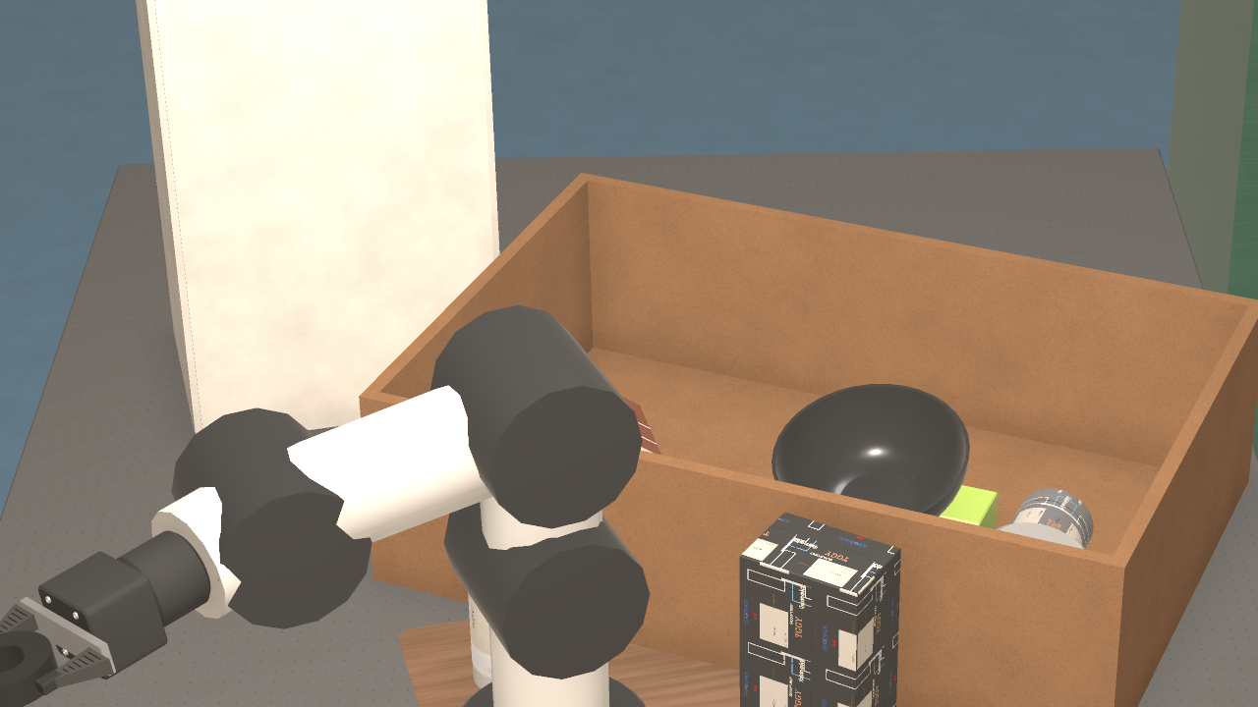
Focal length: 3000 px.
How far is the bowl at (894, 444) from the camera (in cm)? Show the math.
Actual size ≈ 14.5 cm
Edge pixels: (789, 421), (967, 461)
Apparent size = √((967 − 789)² + (461 − 421)²) = 182 px
Depth = focal length × actual size / apparent size = 3000 × 14.5 / 182 = 239.0 cm
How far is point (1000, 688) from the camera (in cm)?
216.1
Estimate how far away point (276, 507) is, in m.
1.987
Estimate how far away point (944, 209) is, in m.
2.883
